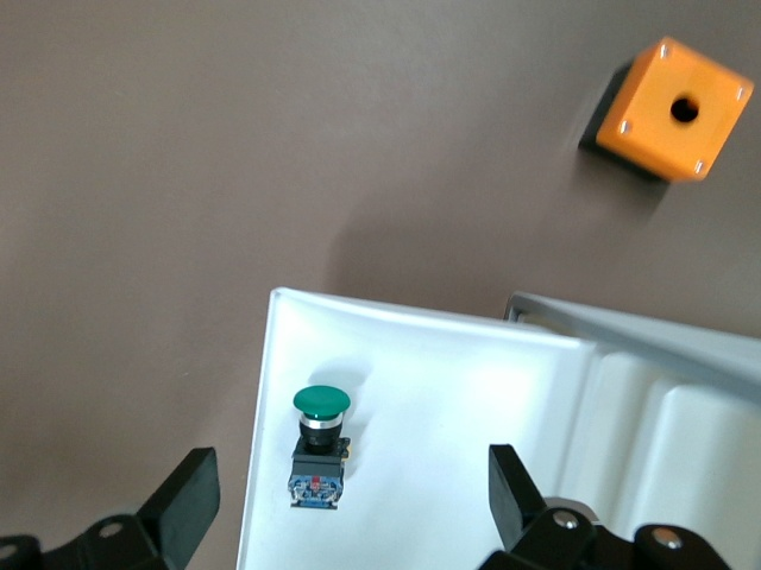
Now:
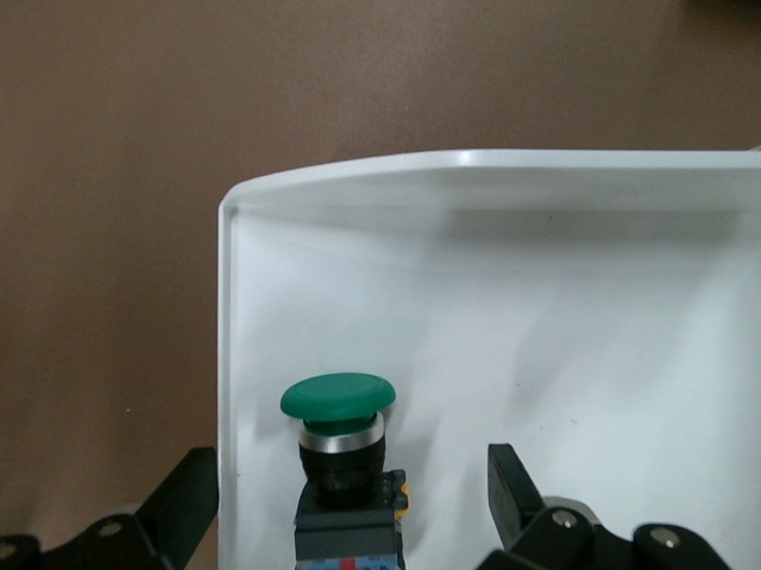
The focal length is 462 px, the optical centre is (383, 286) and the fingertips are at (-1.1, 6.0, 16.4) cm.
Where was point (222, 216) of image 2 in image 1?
[273, 298]
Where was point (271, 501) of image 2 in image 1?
[280, 444]
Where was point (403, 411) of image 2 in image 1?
[354, 408]
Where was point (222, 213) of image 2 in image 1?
[273, 294]
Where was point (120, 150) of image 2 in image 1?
[199, 212]
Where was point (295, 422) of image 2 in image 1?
[299, 410]
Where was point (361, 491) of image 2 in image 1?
[326, 447]
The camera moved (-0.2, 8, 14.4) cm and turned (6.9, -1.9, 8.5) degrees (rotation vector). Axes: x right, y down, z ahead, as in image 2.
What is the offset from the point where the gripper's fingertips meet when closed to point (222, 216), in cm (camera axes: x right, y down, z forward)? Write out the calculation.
Match in image 1: (273, 298)
Lens distortion: small
Corrected for the turn = (273, 298) rotated by (-6.9, 1.9, -8.5) degrees = (295, 369)
Disparity in y = 369 - 216 = 153 px
Pixels from centre = 369 - 286 = 83 px
Depth = (focal length · move down - pixels from centre · move ahead) / disparity = (462 · 8 - 83 · 14.4) / 153 = (3696 - 1195.2) / 153 = 2500.8 / 153 = 16.3 cm
Right of the camera = (x - centre x) · depth / focal length = (222 - 383) · 16.3 / 462 = -5.7 cm
Down from the camera = (y - centre y) · depth / focal length = (216 - 286) · 16.3 / 462 = -2.5 cm
From the fingertips = (right, down, depth) - fingertips = (-5.7, -2.5, 16.3) - (-1.1, 6.0, 16.4) = (-4.6, -8.5, -0.1) cm
Is that point where the fingertips would close? no
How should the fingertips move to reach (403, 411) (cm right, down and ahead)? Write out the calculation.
Match in image 1: (354, 408)
Lens distortion: small
Corrected for the turn = (354, 408) rotated by (-6.9, 1.9, -8.5) degrees = (392, 471)
Disparity in y = 471 - 411 = 60 px
Pixels from centre = 471 - 286 = 185 px
Depth = (focal length · move down - pixels from centre · move ahead) / disparity = (462 · 8 - 185 · 14.4) / 60 = (3696 - 2664) / 60 = 1032 / 60 = 17.2 cm
Right of the camera = (x - centre x) · depth / focal length = (403 - 383) · 17.2 / 462 = 0.7 cm
Down from the camera = (y - centre y) · depth / focal length = (411 - 286) · 17.2 / 462 = 4.7 cm
From the fingertips = (right, down, depth) - fingertips = (0.7, 4.7, 17.2) - (-1.1, 6.0, 16.4) = (1.8, -1.3, 0.8) cm
Is that point where the fingertips would close? maybe
